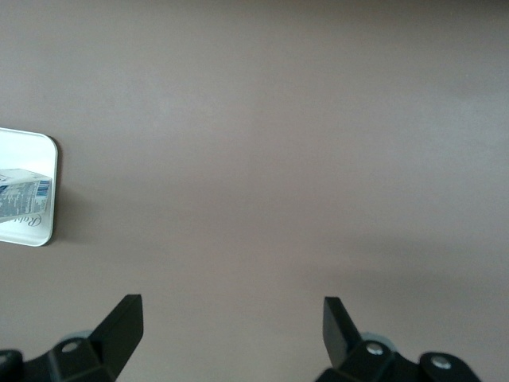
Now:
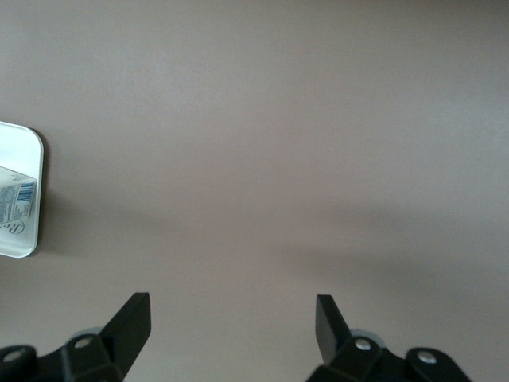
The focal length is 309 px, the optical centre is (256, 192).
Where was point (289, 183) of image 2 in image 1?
[262, 168]
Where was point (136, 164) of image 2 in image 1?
[135, 160]
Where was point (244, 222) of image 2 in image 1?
[227, 203]
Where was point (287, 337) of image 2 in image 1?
[270, 303]
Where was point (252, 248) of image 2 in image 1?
[235, 225]
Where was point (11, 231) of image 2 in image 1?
[30, 224]
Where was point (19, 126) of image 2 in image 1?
[37, 133]
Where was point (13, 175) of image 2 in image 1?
[32, 174]
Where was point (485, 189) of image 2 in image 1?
[421, 163]
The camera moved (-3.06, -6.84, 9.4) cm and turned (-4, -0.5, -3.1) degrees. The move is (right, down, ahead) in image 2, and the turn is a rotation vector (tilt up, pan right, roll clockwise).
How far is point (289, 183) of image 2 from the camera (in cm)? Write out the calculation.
Match in image 1: (262, 168)
Lens distortion: small
With the camera's turn undone = (262, 168) rotated by (4, 0.5, 3.1) degrees = (267, 147)
Shift in y = 147 - 183 = -36 px
Pixels from centre = 147 - 192 = -45 px
Depth = (focal length * move down - pixels from centre * move ahead) / shift = (309 * (-6.84) - (-45) * 9.4) / (-36) = (-2113.56 - (-423)) / (-36) = -1690.56 / (-36) = 47.0 cm
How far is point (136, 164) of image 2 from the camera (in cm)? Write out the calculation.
Match in image 1: (135, 160)
Lens distortion: small
With the camera's turn undone = (135, 160) rotated by (4, 0.5, 3.1) degrees = (139, 132)
Shift in y = 132 - 164 = -32 px
Pixels from centre = 132 - 192 = -60 px
Depth = (focal length * move down - pixels from centre * move ahead) / shift = (309 * (-6.84) - (-60) * 9.4) / (-32) = (-2113.56 - (-564)) / (-32) = -1549.56 / (-32) = 48.4 cm
